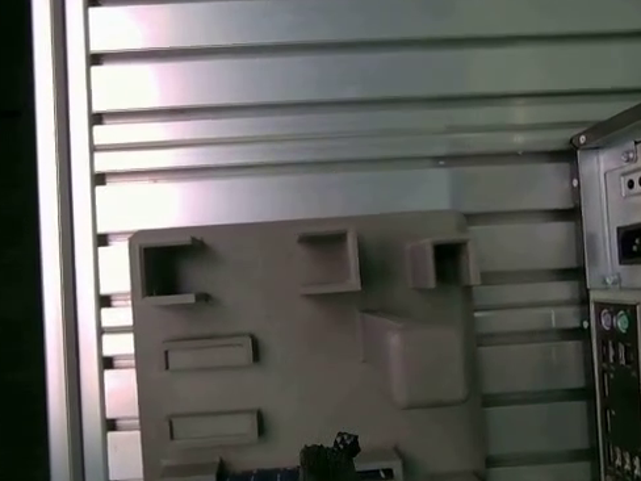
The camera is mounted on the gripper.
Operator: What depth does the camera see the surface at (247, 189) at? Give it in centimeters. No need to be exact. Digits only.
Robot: 34
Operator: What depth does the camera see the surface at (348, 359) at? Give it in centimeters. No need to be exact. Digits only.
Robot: 33
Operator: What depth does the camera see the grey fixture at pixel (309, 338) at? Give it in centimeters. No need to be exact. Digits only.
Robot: 33
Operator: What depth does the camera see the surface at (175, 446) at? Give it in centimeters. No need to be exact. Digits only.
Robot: 31
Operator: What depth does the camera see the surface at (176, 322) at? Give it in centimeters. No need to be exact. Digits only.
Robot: 32
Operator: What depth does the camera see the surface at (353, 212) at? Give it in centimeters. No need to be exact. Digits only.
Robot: 34
